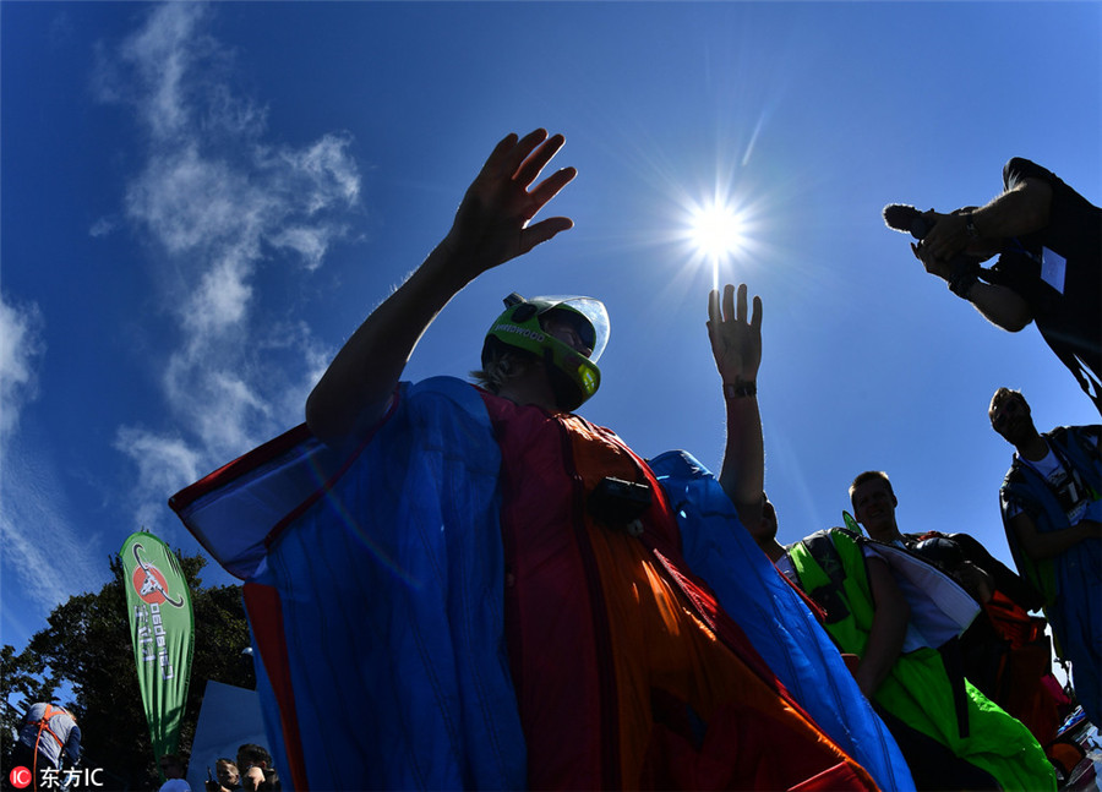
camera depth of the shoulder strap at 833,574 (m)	2.5
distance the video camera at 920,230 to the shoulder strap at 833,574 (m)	1.1
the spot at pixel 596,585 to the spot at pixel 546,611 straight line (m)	0.1
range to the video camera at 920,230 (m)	2.0
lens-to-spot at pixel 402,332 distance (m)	1.4
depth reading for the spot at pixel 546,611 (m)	1.3
